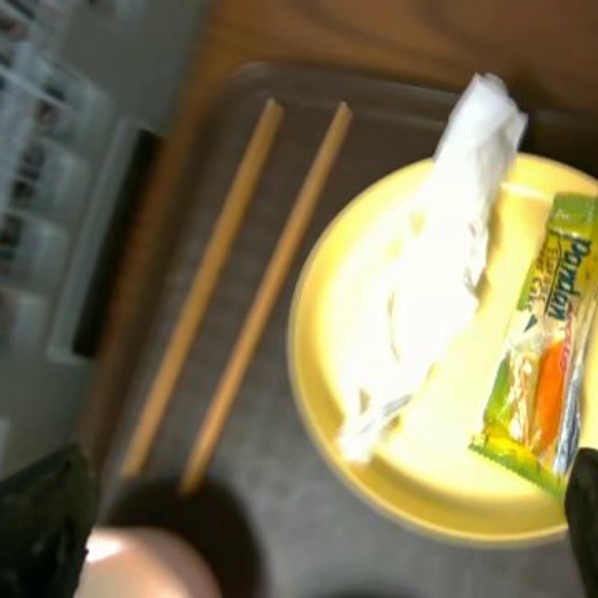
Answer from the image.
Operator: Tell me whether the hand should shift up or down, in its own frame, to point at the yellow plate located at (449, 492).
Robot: You'd move down.
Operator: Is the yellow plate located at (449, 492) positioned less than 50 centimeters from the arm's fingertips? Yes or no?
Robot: Yes
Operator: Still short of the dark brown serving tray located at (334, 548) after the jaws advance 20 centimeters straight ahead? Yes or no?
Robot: No
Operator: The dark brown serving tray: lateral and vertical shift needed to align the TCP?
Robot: 0.5 centimeters right and 16.5 centimeters down, roughly.
